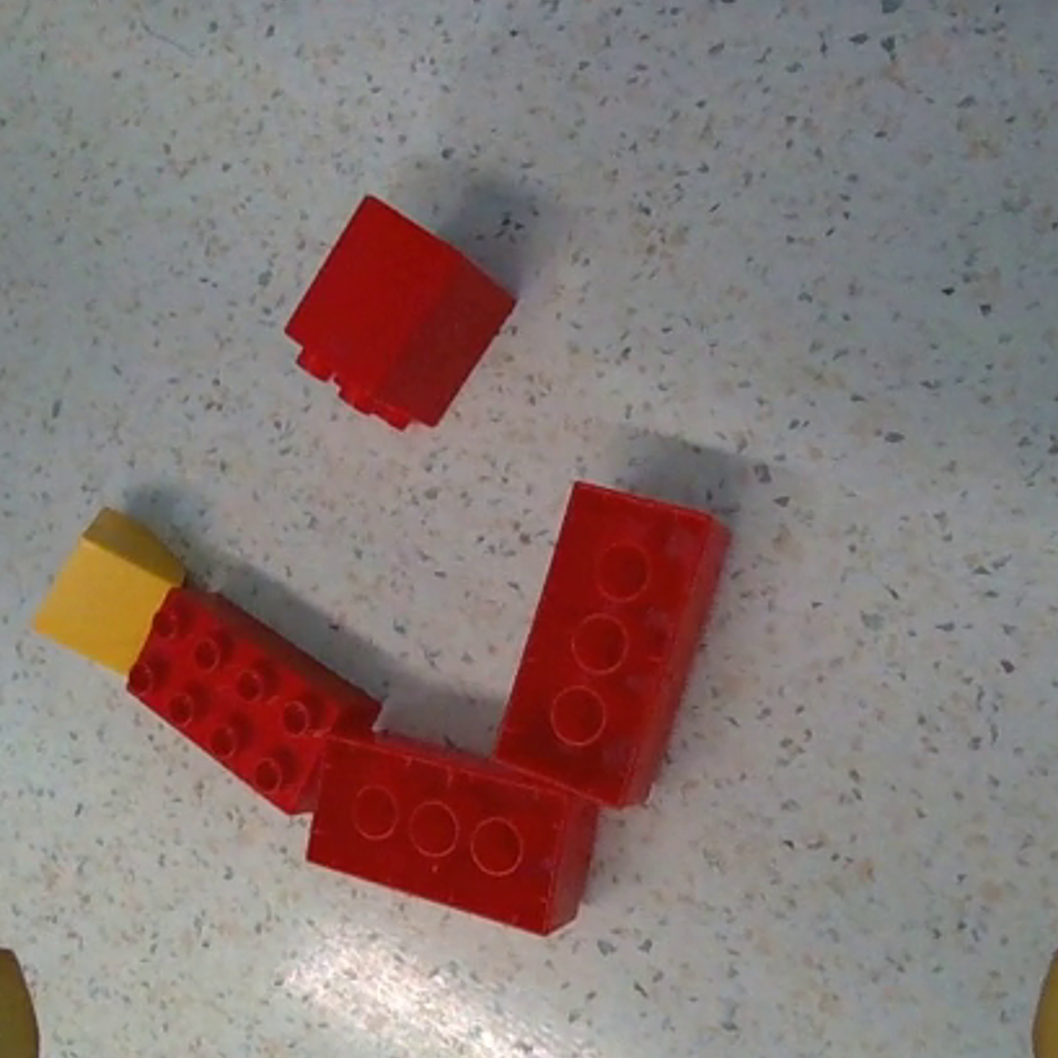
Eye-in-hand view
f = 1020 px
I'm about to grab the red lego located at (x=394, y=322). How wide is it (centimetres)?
Maybe 4.2 cm.
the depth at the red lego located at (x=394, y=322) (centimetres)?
Around 23.0 cm.
